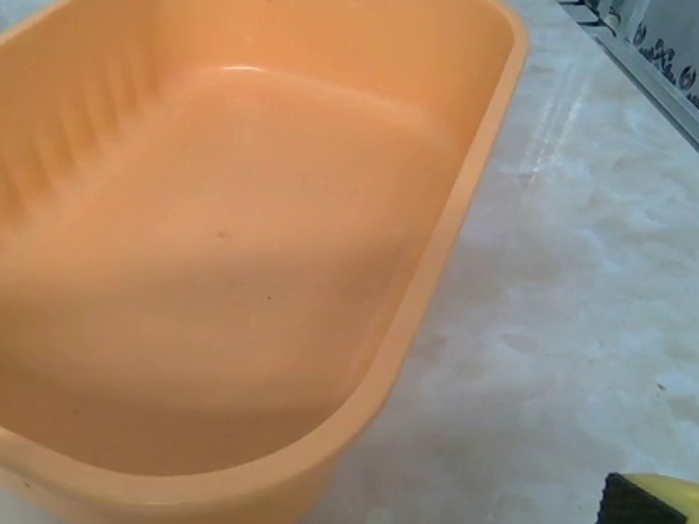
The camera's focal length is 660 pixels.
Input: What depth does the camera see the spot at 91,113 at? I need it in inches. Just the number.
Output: 10.2
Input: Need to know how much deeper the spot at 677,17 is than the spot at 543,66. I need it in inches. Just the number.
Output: 3.2
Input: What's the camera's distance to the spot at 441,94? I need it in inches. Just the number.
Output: 11.5
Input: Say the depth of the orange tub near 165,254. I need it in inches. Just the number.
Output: 9.3
